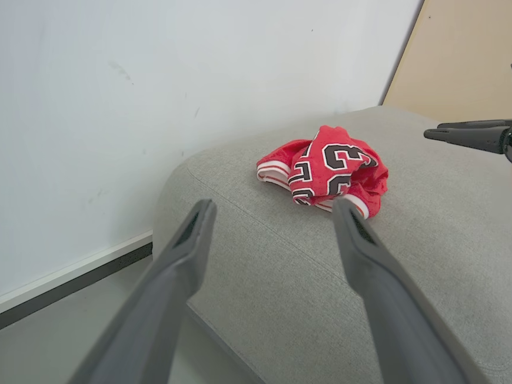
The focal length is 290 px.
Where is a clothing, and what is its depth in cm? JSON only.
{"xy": [325, 168], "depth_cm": 35.2}
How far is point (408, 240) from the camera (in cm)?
37.6
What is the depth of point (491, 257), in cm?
38.7
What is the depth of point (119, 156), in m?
0.533
